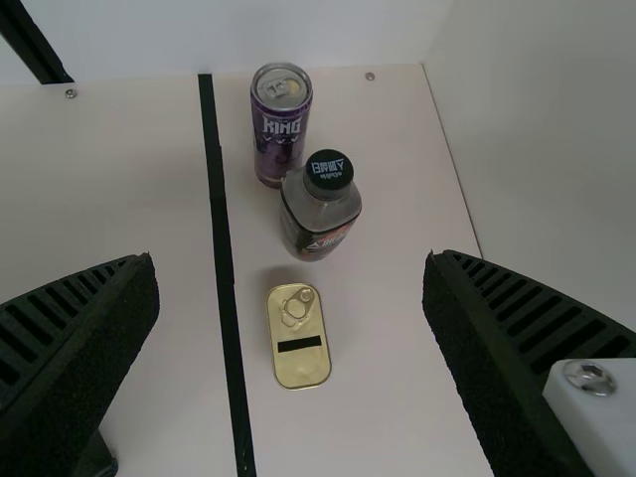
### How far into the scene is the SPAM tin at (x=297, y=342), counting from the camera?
15.0 in

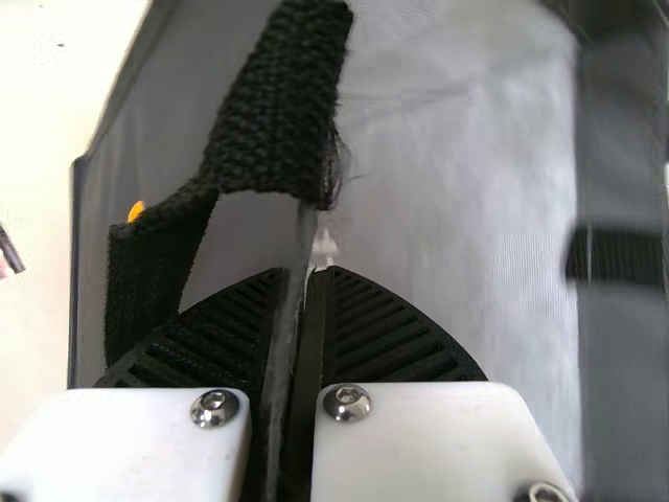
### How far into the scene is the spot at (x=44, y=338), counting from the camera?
16.1 in

